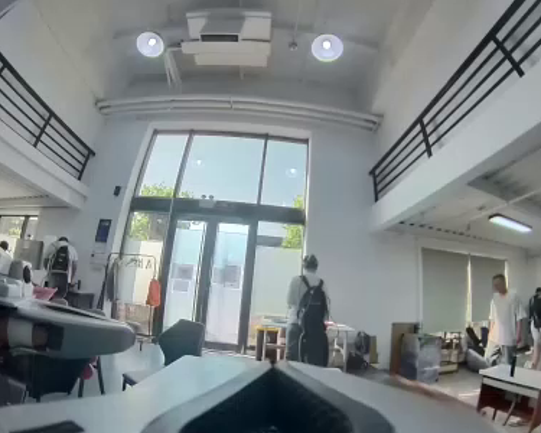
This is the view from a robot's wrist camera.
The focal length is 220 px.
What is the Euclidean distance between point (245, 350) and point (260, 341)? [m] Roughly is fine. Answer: 0.44 meters or so.
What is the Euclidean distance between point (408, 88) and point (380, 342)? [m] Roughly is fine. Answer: 4.45 meters or so.
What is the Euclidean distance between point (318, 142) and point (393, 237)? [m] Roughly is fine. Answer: 2.48 meters or so.
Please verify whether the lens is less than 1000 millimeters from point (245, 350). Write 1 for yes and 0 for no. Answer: 0
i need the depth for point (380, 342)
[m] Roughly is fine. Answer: Estimated at 3.12 meters.
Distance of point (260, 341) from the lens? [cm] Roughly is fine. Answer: It's roughly 311 centimeters from the lens.
